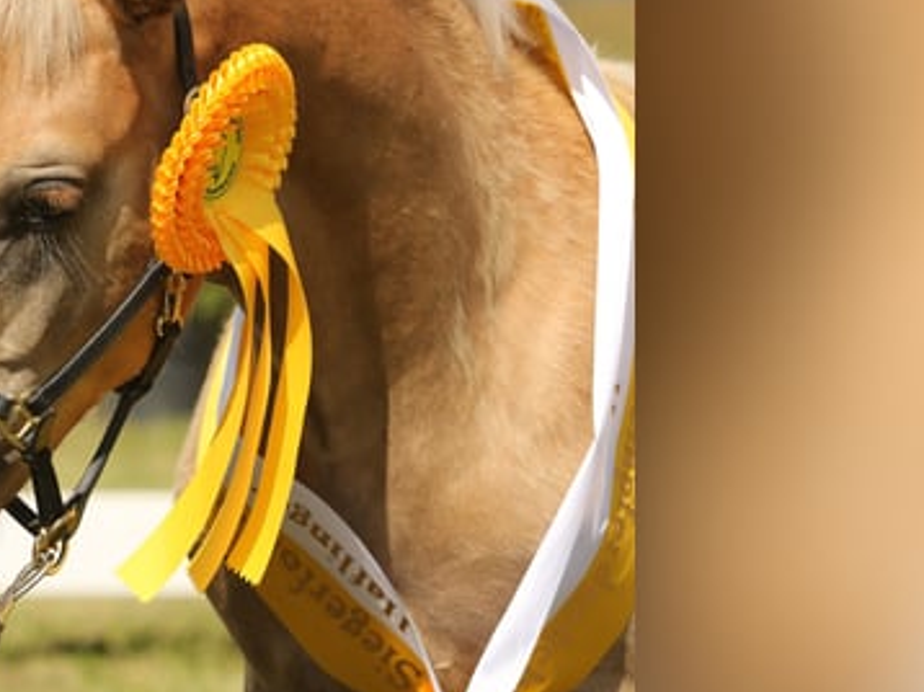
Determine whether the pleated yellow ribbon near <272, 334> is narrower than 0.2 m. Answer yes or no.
yes
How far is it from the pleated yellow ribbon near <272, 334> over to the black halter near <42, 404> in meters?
0.17 m
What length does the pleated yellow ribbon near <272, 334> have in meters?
0.32 m
